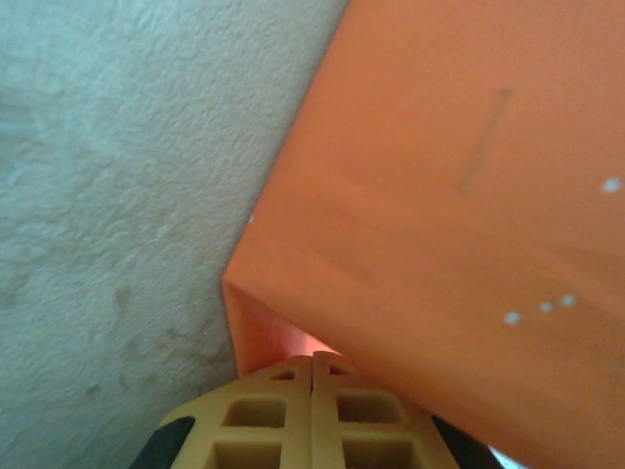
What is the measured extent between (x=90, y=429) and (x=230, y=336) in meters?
0.029

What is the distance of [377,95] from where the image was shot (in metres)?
0.066

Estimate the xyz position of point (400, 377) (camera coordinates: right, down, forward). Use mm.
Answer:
(14, 22, 58)

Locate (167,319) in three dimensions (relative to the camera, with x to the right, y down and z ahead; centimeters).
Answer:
(-2.6, 1.6, 6.9)

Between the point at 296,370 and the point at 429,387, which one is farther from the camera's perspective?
the point at 296,370

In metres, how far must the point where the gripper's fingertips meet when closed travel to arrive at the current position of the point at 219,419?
0.034

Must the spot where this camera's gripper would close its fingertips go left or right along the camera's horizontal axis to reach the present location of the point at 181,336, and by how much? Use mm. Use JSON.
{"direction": "left", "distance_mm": 25}

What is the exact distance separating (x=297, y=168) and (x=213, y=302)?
0.031 m

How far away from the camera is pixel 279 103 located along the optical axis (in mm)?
75

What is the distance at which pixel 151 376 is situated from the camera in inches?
2.74

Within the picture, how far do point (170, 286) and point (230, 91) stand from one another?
36mm

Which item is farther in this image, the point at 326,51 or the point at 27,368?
the point at 326,51

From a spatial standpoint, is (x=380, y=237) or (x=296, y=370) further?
(x=296, y=370)

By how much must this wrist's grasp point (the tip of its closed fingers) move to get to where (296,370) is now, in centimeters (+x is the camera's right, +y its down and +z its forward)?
(-0.3, -0.4, -1.2)

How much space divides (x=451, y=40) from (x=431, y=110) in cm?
1.2

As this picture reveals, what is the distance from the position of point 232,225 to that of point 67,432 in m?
0.044

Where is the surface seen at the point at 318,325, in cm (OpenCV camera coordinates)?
(0.2, 1.6, 6.4)

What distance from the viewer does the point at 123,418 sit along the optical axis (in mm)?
68

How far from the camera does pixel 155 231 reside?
63mm

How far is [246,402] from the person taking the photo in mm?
72

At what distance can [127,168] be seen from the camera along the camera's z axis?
0.057 meters

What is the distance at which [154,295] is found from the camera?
0.216 feet

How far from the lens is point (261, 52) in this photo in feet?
0.225
